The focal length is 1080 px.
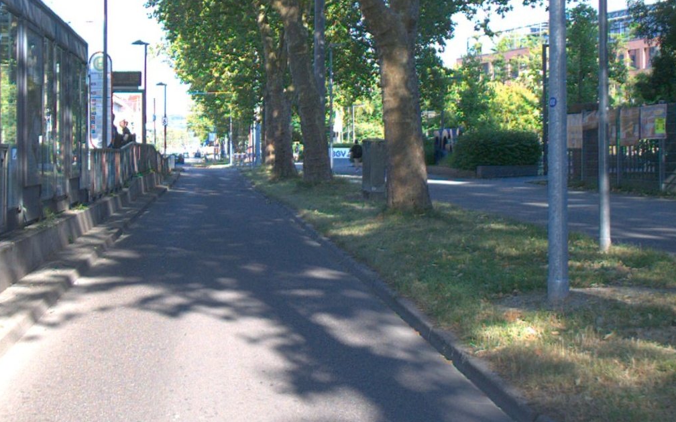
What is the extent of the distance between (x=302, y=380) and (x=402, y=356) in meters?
1.28

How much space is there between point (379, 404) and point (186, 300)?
4.37 meters

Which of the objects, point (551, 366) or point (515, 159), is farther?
point (515, 159)

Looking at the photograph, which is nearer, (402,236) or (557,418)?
(557,418)

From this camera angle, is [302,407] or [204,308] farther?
[204,308]

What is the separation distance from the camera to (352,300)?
11.0m

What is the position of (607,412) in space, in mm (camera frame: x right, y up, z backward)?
(1397, -1003, -5885)

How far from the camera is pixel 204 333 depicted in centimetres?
877

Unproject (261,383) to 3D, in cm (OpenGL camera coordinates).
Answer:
(-50, -106, -704)

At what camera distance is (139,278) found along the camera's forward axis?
12145mm

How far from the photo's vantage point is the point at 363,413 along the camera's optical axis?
6.35 meters

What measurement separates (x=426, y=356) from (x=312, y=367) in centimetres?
100

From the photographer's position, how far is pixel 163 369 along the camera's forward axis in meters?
7.39

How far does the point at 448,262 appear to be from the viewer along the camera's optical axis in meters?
12.1

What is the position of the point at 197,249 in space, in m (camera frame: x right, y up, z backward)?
(-2.04, -0.54, -15.64)

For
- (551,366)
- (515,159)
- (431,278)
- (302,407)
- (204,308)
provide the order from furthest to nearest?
1. (515,159)
2. (431,278)
3. (204,308)
4. (551,366)
5. (302,407)

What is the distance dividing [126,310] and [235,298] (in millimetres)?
1250

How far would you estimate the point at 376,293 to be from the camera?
37.7ft

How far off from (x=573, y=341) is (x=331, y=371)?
5.43 ft

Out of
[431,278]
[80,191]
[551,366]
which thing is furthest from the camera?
[80,191]

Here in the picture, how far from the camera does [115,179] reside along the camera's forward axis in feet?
77.1

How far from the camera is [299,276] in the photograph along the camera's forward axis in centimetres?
1265

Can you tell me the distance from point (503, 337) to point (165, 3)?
39546mm
